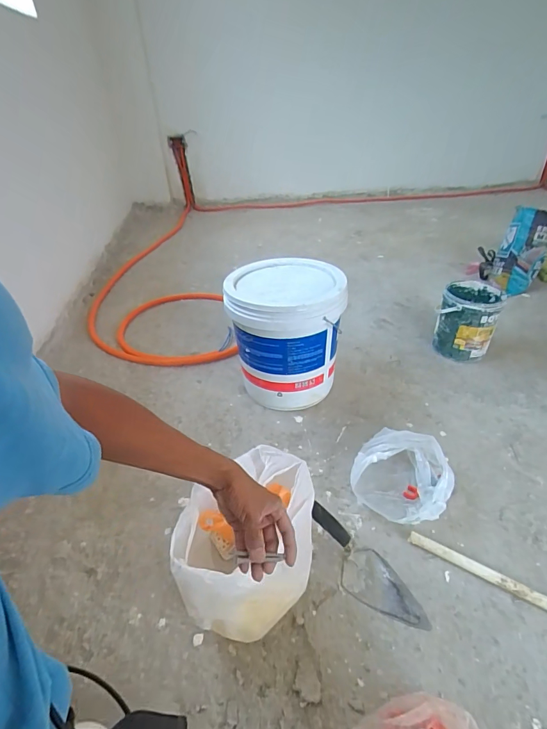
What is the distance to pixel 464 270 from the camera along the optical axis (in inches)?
74.19

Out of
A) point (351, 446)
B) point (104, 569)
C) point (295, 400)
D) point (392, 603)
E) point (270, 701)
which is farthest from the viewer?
point (295, 400)

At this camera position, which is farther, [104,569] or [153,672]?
[104,569]

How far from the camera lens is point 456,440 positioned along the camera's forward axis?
0.956m

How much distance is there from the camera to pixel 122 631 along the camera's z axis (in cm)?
63.5

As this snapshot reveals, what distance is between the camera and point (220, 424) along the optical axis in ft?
3.358

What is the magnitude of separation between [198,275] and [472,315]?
49.34 inches

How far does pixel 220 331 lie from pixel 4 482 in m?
1.219

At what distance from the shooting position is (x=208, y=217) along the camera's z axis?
2.664 meters

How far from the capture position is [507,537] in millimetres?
745

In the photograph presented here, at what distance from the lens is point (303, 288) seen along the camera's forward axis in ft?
3.071

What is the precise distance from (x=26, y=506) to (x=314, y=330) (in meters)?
0.741

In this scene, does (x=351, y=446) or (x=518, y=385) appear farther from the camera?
(x=518, y=385)

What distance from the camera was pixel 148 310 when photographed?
1568 mm

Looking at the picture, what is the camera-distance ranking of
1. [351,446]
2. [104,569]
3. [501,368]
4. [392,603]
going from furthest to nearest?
[501,368] > [351,446] > [104,569] > [392,603]

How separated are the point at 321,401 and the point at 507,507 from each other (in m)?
0.485

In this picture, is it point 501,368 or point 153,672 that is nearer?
point 153,672

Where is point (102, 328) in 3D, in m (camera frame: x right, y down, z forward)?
(-0.664, -0.140, 1.488)

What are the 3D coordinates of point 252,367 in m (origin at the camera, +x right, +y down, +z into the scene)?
(-0.056, 0.008, 1.007)

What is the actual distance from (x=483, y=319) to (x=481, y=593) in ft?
2.464

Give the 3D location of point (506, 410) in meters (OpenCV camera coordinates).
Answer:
(0.623, 0.122, 1.025)

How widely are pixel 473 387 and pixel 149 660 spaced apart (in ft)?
3.300

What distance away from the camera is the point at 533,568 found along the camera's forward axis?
0.694 m
